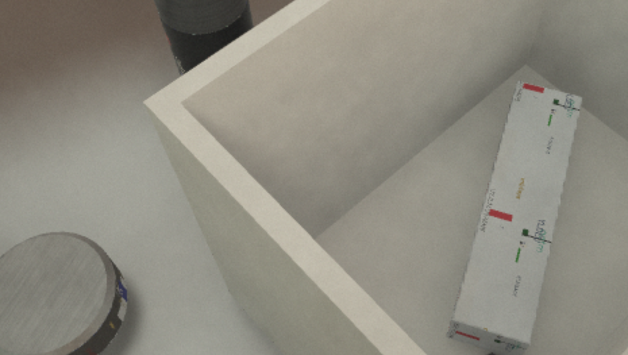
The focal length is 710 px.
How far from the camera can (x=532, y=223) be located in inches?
17.50

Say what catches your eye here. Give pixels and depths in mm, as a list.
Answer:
- can (51,303): 442 mm
- box (516,223): 445 mm

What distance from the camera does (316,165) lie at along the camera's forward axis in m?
0.409

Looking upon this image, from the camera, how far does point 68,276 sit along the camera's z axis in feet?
1.477

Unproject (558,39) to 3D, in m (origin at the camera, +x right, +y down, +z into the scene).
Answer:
(0.179, -0.101, 0.504)

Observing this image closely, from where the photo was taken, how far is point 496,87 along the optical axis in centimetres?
53.9

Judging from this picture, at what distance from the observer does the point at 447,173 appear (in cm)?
50.7

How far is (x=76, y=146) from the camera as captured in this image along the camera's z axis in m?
0.539

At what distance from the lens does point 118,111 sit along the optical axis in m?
0.553

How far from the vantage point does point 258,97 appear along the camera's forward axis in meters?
0.319
